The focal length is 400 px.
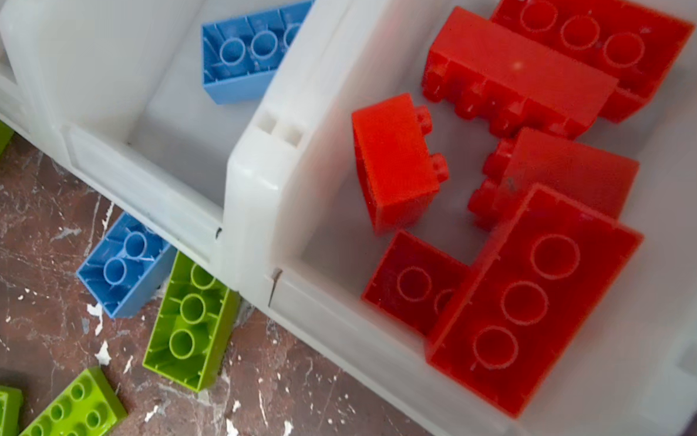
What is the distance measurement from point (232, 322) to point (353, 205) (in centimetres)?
8.0

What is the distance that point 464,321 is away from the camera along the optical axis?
0.462 feet

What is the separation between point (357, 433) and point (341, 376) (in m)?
0.024

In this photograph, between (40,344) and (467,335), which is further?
(40,344)

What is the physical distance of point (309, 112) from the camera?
0.123 m

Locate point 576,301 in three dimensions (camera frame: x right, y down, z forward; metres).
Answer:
(0.067, 0.024, 0.136)

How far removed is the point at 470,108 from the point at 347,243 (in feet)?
0.244

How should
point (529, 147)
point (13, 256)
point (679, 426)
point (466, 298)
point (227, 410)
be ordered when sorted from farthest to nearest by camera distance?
point (13, 256) > point (227, 410) > point (529, 147) > point (466, 298) > point (679, 426)

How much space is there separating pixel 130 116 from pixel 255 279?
12.6 centimetres

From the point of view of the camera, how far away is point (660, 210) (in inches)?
5.83

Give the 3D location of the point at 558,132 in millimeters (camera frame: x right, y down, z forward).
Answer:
(74, -29, 167)

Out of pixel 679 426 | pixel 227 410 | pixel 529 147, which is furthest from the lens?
pixel 227 410

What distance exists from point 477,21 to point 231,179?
11.4 centimetres

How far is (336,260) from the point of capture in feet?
0.627

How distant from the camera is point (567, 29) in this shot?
181 mm

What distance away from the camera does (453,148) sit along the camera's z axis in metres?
0.197

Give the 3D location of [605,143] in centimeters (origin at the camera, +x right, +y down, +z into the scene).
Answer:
(10.3, -2.8, 19.4)

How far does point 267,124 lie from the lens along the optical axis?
4.88 inches

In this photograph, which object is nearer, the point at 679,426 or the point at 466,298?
the point at 679,426

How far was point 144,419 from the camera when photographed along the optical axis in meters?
0.186

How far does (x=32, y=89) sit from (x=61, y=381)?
147 mm

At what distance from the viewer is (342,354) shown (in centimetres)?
15.2

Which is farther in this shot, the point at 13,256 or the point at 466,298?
the point at 13,256
